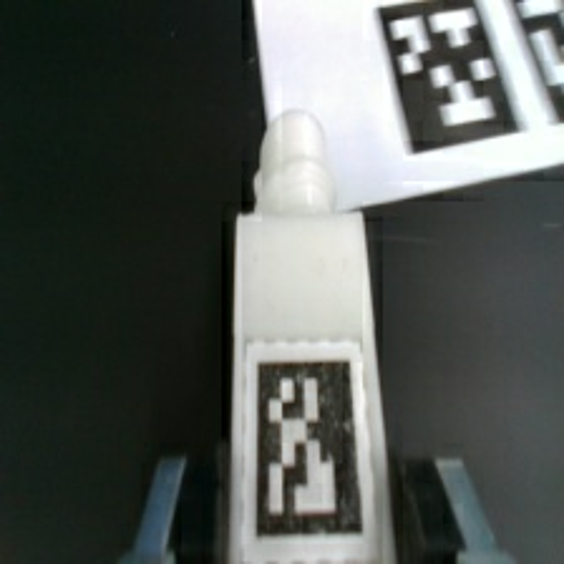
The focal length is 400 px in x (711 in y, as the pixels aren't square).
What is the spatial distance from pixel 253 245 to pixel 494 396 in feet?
0.28

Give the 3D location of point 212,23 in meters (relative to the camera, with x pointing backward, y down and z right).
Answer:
(-0.170, -0.061, -0.031)

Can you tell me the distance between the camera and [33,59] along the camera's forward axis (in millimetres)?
160

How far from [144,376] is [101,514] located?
0.079 feet

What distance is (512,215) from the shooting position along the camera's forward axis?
14.5 centimetres

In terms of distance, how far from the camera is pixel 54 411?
11.7 centimetres

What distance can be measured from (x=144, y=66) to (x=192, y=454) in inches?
3.70

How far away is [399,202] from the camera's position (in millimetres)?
144

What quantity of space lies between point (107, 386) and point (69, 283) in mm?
26

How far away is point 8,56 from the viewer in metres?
0.16

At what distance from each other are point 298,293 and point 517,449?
0.08 metres

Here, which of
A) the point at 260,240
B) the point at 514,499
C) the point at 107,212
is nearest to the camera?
the point at 260,240

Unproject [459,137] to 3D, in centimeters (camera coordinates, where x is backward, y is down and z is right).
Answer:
(-15.4, -3.1, 6.7)

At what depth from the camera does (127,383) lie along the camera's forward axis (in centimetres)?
12.1

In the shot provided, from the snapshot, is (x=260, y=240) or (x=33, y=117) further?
(x=33, y=117)

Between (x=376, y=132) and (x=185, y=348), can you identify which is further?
(x=376, y=132)

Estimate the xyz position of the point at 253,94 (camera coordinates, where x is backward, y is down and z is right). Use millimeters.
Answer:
(-158, -41, -13)

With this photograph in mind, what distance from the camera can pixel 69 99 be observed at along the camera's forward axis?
154 millimetres

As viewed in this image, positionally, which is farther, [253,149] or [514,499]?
[253,149]

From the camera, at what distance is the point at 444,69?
165mm

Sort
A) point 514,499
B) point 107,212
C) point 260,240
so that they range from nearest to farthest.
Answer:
point 260,240 → point 514,499 → point 107,212

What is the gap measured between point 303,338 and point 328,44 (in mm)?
108

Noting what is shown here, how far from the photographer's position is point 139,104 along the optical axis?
0.507 ft
